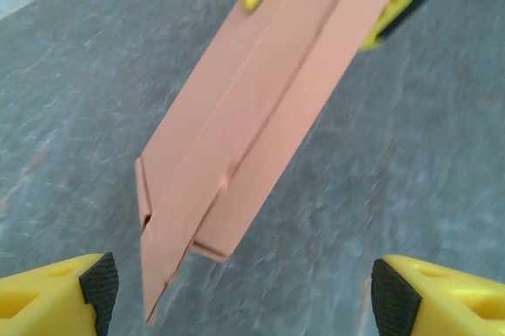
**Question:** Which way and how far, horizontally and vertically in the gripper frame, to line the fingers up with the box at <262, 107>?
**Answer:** right by 1 centimetre, up by 3 centimetres

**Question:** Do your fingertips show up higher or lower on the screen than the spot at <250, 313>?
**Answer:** higher

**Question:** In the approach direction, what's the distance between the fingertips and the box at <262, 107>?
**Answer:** approximately 6 centimetres

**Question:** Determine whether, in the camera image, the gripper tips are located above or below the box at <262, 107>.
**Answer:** below

